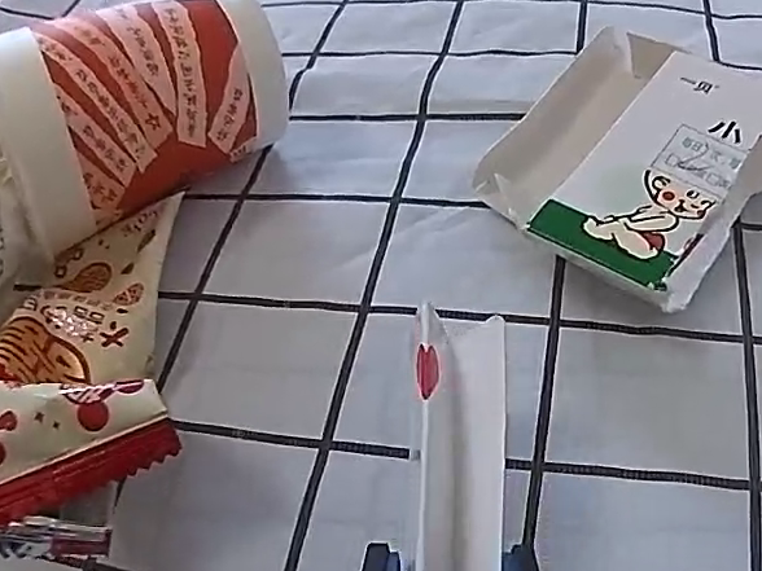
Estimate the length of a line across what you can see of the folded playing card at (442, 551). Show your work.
True size ~ 1.5 cm
Endpoints: (405, 550), (502, 554)
Size in pixels = sqrt((502 - 405)**2 + (554 - 550)**2) = 97 px
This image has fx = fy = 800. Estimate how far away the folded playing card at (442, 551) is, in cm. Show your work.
Depth = focal length * true size / size in pixels = 800 * 1.5 / 97 = 12.4 cm
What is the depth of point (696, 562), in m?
0.152
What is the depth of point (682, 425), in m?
0.171
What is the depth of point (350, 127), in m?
0.242
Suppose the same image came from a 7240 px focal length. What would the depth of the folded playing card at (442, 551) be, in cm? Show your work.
Depth = focal length * true size / size in pixels = 7240 * 1.5 / 97 = 112.0 cm
